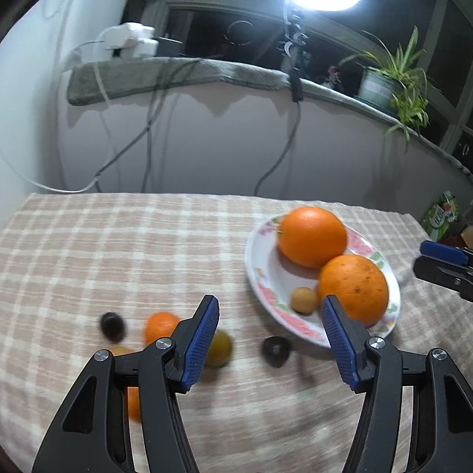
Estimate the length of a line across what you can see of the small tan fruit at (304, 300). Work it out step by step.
Physical size ~ 2.6 cm
Edge pixels: (304, 286), (304, 315)
Apparent size = 315 - 286 = 29 px
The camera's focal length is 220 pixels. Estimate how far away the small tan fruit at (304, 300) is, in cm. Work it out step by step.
Distance = focal length * physical size / apparent size = 220 * 2.6 / 29 = 19.7 cm
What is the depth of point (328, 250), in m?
0.21
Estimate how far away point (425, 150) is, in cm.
52.8
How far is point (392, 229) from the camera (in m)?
0.40
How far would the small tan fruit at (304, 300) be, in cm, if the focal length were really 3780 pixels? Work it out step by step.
Distance = focal length * physical size / apparent size = 3780 * 2.6 / 29 = 338.9 cm
